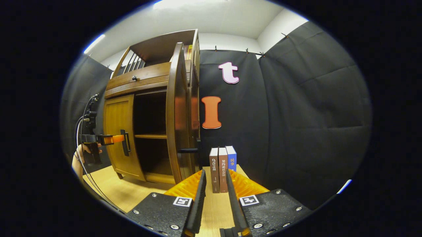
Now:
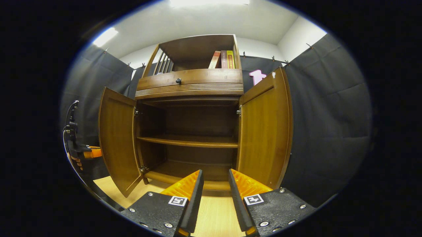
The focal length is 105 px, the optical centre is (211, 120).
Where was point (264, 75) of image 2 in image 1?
[235, 67]
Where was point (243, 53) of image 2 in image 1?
[215, 47]
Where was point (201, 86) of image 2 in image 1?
[151, 80]
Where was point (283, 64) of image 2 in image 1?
[258, 56]
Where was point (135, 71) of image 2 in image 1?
[113, 72]
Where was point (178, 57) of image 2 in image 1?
[148, 56]
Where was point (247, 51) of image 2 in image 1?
[219, 45]
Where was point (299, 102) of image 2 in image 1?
[274, 92]
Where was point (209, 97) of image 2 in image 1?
[157, 90]
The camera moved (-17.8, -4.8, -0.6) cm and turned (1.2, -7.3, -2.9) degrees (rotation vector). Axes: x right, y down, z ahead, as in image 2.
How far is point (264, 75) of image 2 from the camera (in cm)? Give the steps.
Match in image 1: (235, 67)
Lens distortion: too large to triangulate
Depth by eye ≈ 97.4 cm
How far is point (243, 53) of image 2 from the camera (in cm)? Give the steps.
Match in image 1: (215, 47)
Lens distortion: too large to triangulate
Depth by eye ≈ 105.7 cm
